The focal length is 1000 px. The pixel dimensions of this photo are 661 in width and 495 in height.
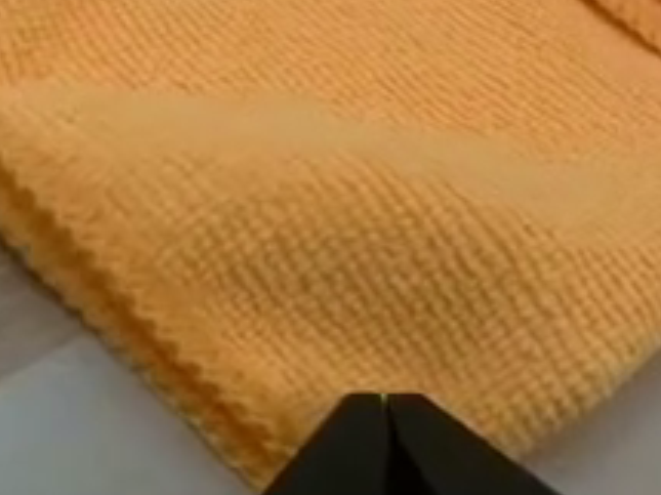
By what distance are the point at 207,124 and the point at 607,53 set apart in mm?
70

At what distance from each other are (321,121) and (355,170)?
1.6cm

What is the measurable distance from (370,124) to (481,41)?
1.17 inches

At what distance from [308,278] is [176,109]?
0.031 m

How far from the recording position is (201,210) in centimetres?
12.0

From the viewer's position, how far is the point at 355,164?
0.125 m

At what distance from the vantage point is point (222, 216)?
0.120 meters

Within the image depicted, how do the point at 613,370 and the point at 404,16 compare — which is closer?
the point at 613,370

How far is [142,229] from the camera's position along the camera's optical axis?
119 millimetres

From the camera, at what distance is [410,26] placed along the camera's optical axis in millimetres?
157

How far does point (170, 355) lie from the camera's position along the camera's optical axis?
0.378 feet

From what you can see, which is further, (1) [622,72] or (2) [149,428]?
(1) [622,72]

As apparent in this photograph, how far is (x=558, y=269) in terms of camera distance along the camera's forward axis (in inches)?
4.85

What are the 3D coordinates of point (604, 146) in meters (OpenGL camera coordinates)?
(0.040, 0.015, -0.149)

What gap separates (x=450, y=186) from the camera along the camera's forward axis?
0.412 ft

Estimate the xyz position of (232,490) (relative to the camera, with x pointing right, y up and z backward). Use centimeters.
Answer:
(-1.1, -2.7, -11.1)

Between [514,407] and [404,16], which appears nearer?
[514,407]

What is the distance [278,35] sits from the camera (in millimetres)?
151

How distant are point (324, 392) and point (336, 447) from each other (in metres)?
0.025

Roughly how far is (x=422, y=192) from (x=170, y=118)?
0.034 metres

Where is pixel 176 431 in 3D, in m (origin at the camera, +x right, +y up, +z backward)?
(-0.018, -0.021, -0.114)
